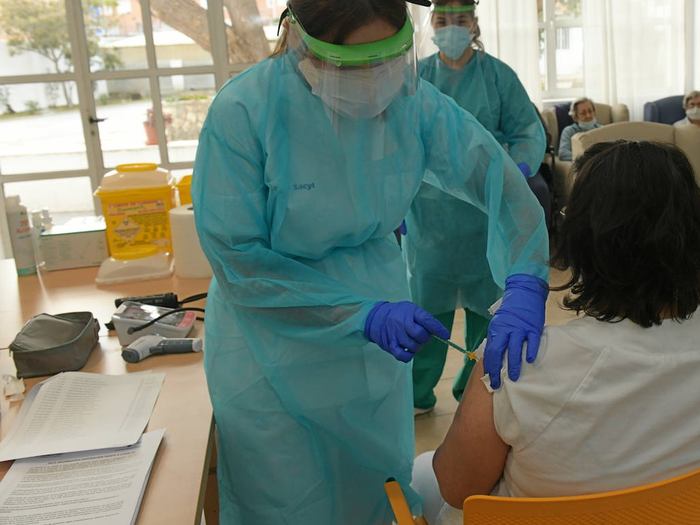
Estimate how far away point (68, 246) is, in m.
2.113
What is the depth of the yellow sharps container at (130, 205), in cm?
206.6
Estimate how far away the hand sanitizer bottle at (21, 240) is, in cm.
207.4
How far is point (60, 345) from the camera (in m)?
1.455
